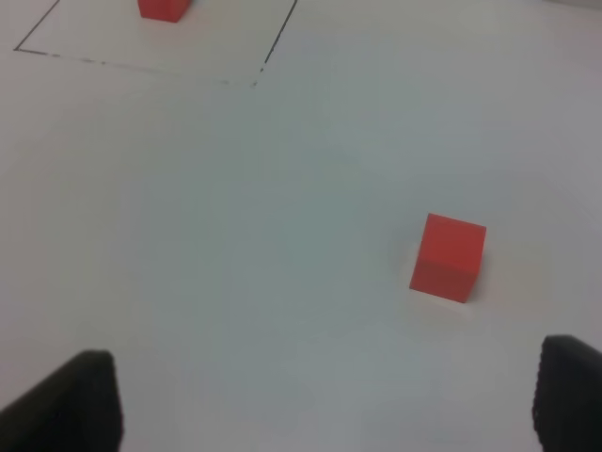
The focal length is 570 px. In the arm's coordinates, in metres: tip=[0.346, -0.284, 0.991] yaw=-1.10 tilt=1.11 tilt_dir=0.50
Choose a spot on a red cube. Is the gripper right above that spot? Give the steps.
Red cube: pixel (448, 256)
Going straight down, the gripper lands: below the picture
Gap right in the picture ≈ 0.095 m
Gap up in the picture ≈ 0.182 m
Picture right, in the arm's axes = (cos(yaw), sin(yaw)) = (cos(-1.10), sin(-1.10)) = (0.454, -0.891)
Picture up, in the arm's axes = (-sin(yaw), cos(yaw)) = (0.891, 0.454)
Move = gap right · picture right + gap up · picture up = 0.095 · (0.454, -0.891) + 0.182 · (0.891, 0.454) = (0.205, -0.002) m
Goal = tip + move = (0.346, -0.284) + (0.205, -0.002) = (0.551, -0.286) m
Length of the move = √(0.205² + (-0.002)²) = 0.205 m
Lined up (within 0.02 m)? 0.205 ≥ 0.02, so no
